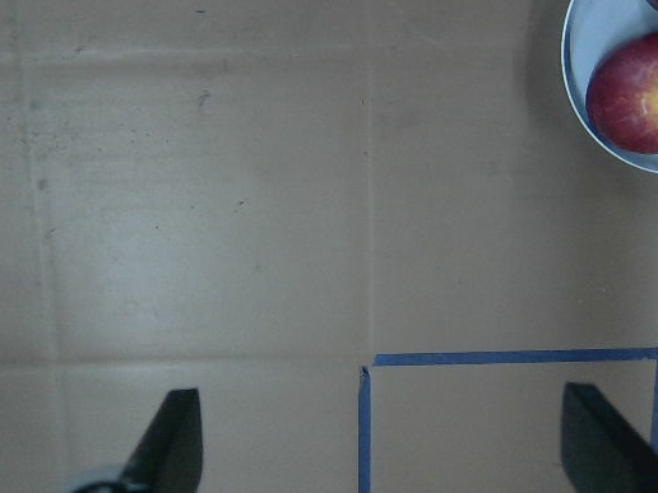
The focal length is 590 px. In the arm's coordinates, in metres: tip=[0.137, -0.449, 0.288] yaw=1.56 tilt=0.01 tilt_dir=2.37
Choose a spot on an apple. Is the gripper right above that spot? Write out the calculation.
Apple: at (656, 92)
Spot straight below the gripper: (349, 229)
Offset right in the picture: about 0.189 m
Offset up in the picture: about 0.093 m
Picture right, in the arm's axes = (cos(yaw), sin(yaw)) = (cos(1.56), sin(1.56)) = (0.011, 1.000)
Picture up, in the arm's axes = (-sin(yaw), cos(yaw)) = (-1.000, 0.011)
Move = offset right * picture right + offset up * picture up = 0.189 * (0.011, 1.000) + 0.093 * (-1.000, 0.011) = (-0.091, 0.190) m
Target = tip + move = (0.137, -0.449) + (-0.091, 0.190) = (0.046, -0.259) m
Distance to move = sqrt((-0.091)^2 + 0.190^2) = 0.211 m
Lined up (within 0.02 m)? 0.211 >= 0.02, so no
